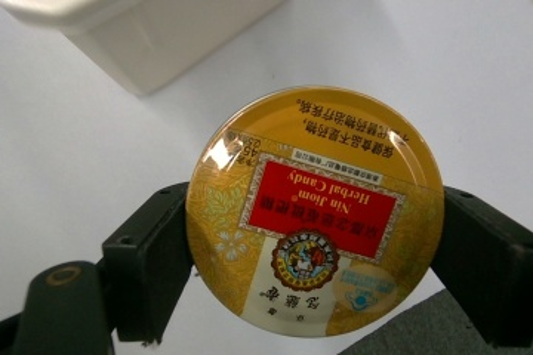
1. With the gripper opened to 0.1 m, will the lid seen at (x=316, y=195) fit between the fingers?
Yes.
